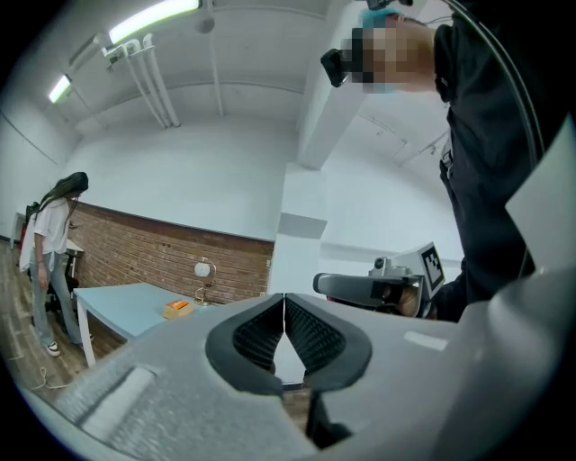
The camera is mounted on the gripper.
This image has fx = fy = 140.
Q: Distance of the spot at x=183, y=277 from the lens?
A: 1.13 metres
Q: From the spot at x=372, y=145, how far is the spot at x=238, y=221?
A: 2.37 metres
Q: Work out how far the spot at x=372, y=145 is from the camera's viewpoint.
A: 1.82 metres
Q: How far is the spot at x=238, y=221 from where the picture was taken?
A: 1.25 metres
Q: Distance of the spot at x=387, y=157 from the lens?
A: 1.93 metres
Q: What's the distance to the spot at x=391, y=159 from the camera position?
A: 1.95 metres
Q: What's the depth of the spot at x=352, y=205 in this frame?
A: 1.52 metres
